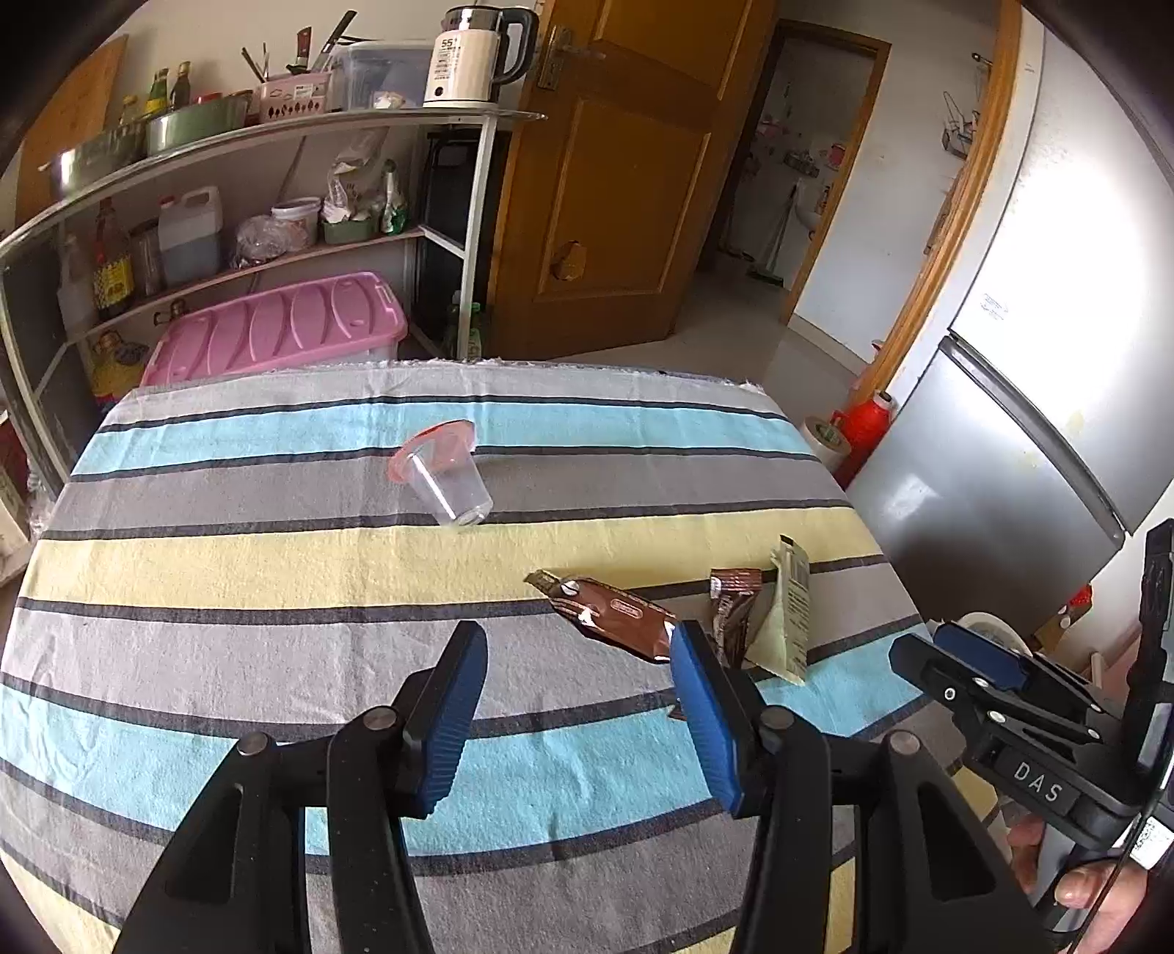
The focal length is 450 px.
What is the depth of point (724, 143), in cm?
102.7
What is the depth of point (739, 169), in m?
2.14
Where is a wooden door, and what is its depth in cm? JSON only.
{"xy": [616, 183], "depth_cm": 98.3}
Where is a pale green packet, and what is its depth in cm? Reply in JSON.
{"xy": [789, 616], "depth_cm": 20.0}
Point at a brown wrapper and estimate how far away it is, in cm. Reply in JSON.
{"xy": [608, 613], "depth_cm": 18.7}
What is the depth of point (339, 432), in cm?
24.1
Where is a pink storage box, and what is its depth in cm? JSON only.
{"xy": [279, 330], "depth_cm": 63.9}
